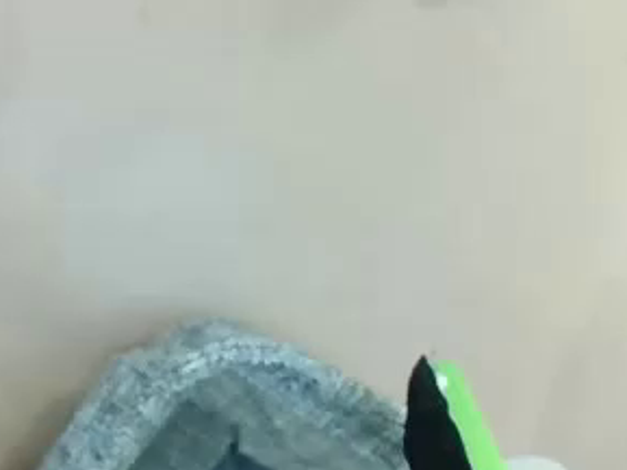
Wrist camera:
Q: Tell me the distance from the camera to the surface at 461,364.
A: 27.8 cm
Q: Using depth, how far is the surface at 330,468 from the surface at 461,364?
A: 7.2 cm
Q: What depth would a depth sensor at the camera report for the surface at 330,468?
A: 22.7 cm
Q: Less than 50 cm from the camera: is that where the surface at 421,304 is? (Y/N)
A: Y
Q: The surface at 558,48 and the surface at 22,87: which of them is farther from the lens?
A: The surface at 558,48
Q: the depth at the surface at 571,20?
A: 30.5 cm
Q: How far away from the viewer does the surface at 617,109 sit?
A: 30.9 cm
